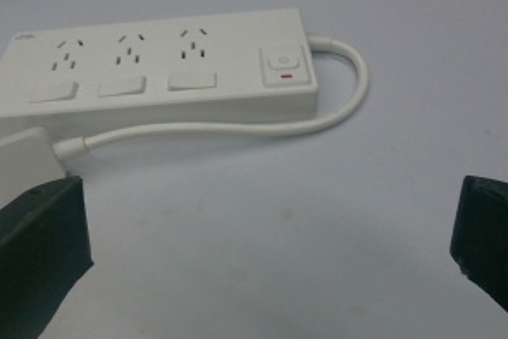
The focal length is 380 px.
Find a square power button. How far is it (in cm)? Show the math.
Position in the image: (283, 62)
Edges: (262, 67), (307, 64)
Apparent size = sqrt((307 - 262)^2 + (67 - 64)^2) = 45 px
Actual size: about 2.8 cm
Depth = focal length * actual size / apparent size = 380 * 2.8 / 45 = 23.6 cm
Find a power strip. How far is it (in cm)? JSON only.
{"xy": [93, 80], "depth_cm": 24.2}
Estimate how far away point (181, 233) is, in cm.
20.2
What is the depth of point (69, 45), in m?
0.266
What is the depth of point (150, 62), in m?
0.247
